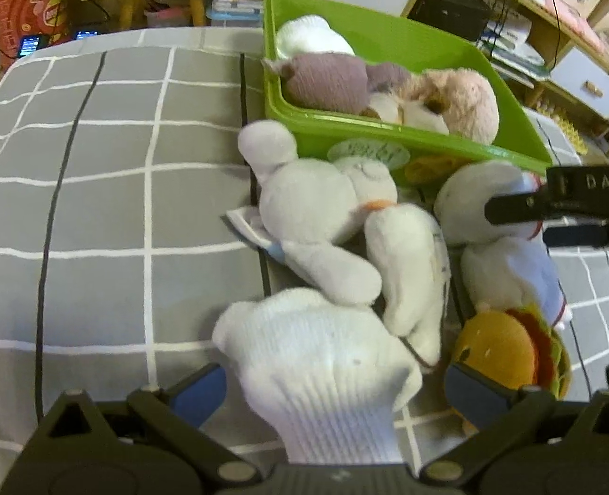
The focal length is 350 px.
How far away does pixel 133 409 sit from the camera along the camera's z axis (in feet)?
0.26

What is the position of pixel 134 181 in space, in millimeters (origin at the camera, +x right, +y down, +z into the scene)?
(-114, -46, 214)

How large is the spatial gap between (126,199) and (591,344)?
0.42 m

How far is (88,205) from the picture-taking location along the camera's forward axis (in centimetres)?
19.9

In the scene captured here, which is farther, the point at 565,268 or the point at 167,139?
the point at 565,268

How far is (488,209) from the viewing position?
198 mm

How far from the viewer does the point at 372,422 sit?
0.12 metres

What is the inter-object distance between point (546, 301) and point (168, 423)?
22.9 cm

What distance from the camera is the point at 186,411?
98 millimetres

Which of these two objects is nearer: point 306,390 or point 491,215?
point 306,390

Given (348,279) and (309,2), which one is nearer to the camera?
(348,279)

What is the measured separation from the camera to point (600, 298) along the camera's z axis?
0.952 feet

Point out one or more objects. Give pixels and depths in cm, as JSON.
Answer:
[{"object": "duck plush", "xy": [323, 206], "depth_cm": 19.4}, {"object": "white ribbed sock", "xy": [317, 362], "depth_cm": 13.3}, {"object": "hamburger plush", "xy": [507, 346], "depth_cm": 15.7}]

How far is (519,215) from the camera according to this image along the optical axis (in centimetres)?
17.8

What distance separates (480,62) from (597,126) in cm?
171.0

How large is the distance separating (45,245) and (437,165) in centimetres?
27.8

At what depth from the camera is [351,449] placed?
4.75 inches

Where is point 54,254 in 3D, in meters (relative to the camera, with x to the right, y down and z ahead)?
(-0.155, 0.000, 0.177)
